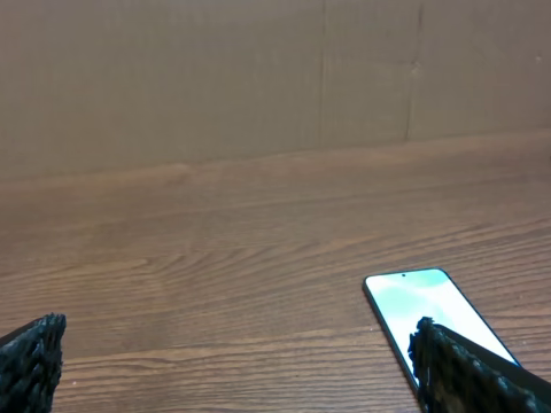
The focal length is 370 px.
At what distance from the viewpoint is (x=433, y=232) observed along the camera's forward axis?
1.369 ft

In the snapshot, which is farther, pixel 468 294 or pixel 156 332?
pixel 468 294

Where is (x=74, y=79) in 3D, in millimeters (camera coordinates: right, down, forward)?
(-290, -182, 510)

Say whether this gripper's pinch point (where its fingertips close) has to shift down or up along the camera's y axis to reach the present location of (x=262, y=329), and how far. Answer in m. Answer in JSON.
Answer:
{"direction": "down", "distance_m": 0.068}

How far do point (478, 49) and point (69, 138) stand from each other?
2.076 ft

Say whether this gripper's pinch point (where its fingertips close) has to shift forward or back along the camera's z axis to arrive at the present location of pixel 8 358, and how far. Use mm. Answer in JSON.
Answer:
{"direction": "back", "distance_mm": 27}

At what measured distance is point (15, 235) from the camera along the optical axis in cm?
43.4

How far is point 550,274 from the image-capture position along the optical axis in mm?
356

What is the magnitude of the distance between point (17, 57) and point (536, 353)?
2.168 feet

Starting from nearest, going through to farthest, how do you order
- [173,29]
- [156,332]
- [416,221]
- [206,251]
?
[156,332], [206,251], [416,221], [173,29]

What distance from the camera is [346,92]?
0.582m

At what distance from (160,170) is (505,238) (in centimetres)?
46.2

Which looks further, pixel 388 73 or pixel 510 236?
pixel 388 73

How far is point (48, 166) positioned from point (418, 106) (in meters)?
0.596

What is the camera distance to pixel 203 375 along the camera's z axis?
0.889 feet

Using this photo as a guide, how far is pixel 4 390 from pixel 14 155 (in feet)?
1.997

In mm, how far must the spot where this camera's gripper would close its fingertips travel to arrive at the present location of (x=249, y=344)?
213

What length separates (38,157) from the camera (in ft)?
1.820

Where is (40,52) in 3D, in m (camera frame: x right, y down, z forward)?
(-0.325, -0.214, 0.486)

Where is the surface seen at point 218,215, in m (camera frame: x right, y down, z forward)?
(-0.072, 0.011, 0.461)

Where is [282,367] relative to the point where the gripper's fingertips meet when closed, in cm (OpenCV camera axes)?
(1.5, 8.5, 18.2)

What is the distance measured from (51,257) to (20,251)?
0.151 feet

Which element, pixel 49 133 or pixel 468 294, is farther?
pixel 49 133

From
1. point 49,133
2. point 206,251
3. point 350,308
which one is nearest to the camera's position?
point 350,308

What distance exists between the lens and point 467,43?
575 mm

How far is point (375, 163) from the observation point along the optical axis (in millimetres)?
570

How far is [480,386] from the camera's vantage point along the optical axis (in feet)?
0.255
